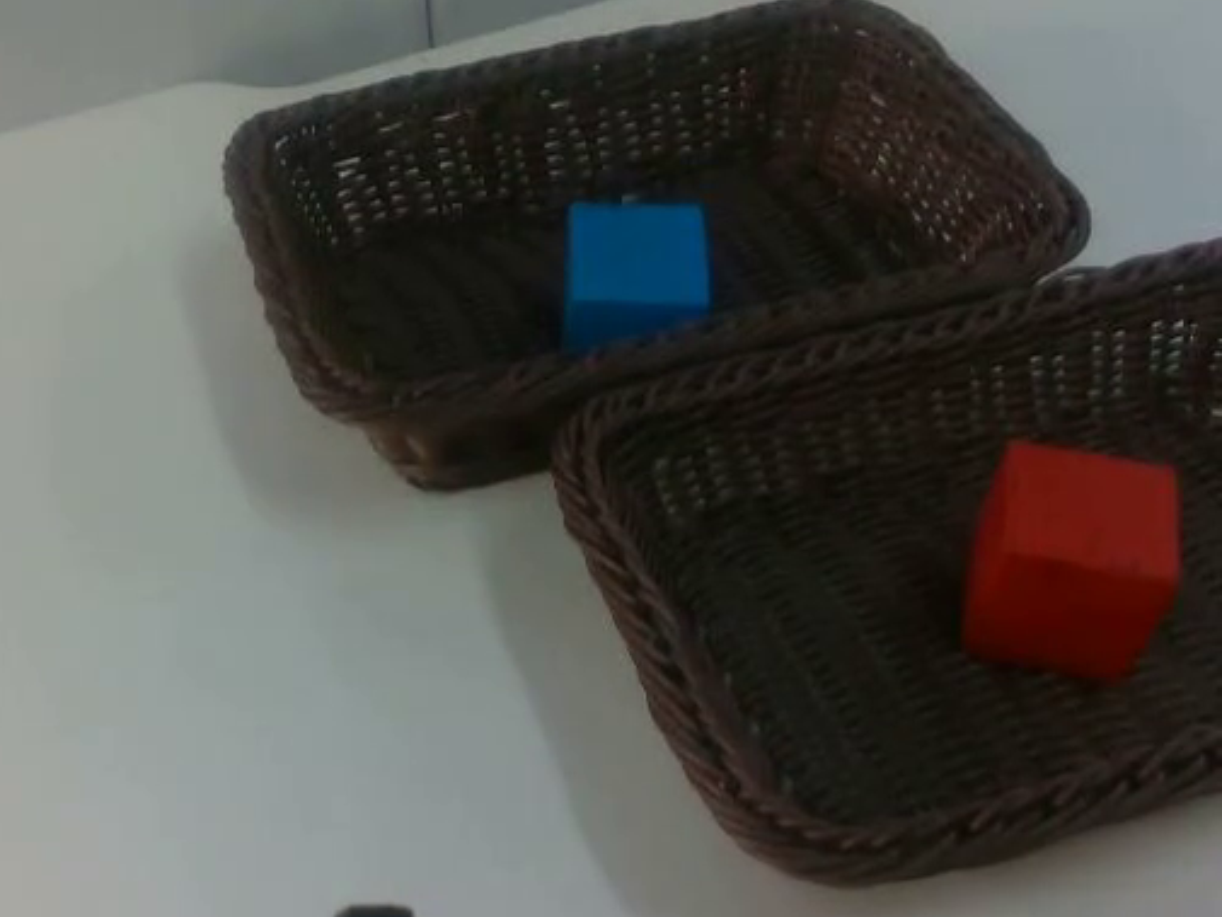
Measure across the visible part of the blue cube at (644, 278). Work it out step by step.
True size: about 5.1 cm
Edge pixels: (565, 278), (710, 278)
Size in the image = 710 - 565 = 145 px
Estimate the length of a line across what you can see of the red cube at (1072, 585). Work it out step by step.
True size: about 6.8 cm
Edge pixels: (1058, 671), (1094, 454)
Size in the image = sqrt((1094 - 1058)^2 + (671 - 454)^2) = 220 px
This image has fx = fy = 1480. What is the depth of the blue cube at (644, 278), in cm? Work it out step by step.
Distance = focal length * true size / size in the image = 1480 * 5.1 / 145 = 52.1 cm
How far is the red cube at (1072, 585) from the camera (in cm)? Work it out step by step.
Distance = focal length * true size / size in the image = 1480 * 6.8 / 220 = 45.7 cm
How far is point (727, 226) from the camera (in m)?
0.62
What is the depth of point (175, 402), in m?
0.59
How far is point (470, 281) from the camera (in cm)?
61.1
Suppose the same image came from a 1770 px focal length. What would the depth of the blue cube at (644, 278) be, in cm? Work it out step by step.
Distance = focal length * true size / size in the image = 1770 * 5.1 / 145 = 62.3 cm
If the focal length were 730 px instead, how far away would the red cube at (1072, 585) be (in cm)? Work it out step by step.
Distance = focal length * true size / size in the image = 730 * 6.8 / 220 = 22.6 cm
